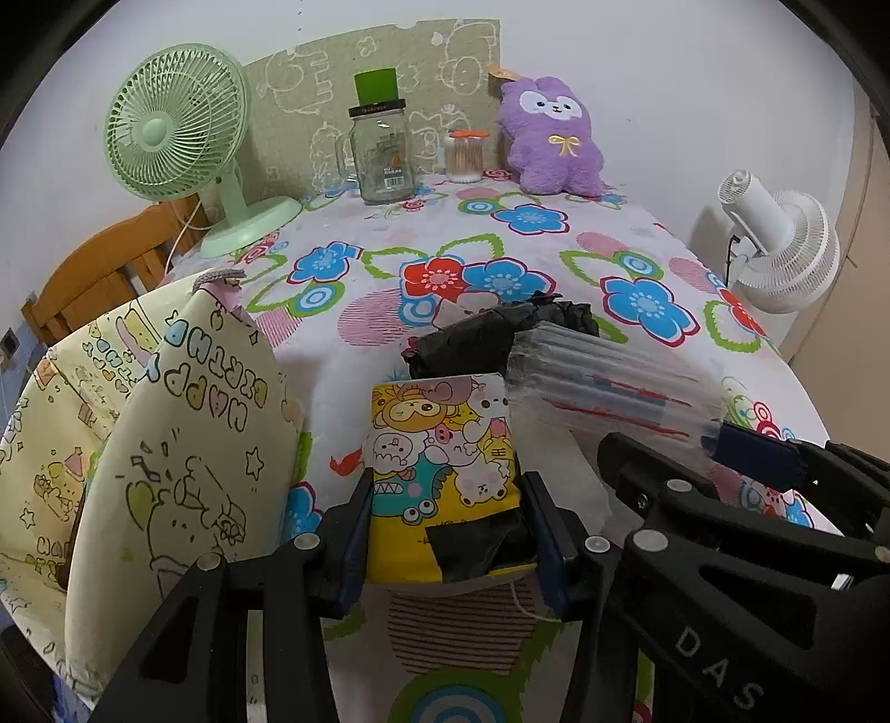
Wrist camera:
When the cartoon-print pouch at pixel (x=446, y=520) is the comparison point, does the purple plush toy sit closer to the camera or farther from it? farther
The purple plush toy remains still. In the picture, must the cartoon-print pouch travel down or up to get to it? up
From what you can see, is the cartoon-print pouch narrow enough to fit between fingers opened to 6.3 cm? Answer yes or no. yes
